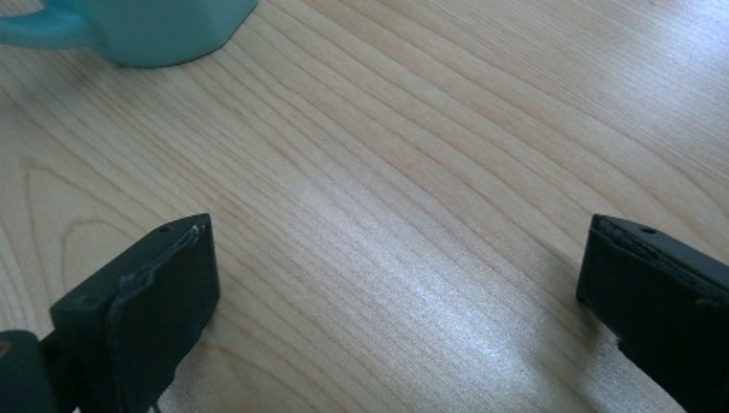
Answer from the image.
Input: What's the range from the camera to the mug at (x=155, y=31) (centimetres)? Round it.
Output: 12 centimetres
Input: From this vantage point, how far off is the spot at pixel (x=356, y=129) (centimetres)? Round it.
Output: 12 centimetres
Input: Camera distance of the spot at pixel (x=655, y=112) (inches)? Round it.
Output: 5 inches
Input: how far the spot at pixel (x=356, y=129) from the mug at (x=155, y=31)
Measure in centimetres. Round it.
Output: 7 centimetres
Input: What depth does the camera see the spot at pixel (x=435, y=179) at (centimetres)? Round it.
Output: 11 centimetres
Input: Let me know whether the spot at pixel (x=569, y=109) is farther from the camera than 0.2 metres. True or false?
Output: False
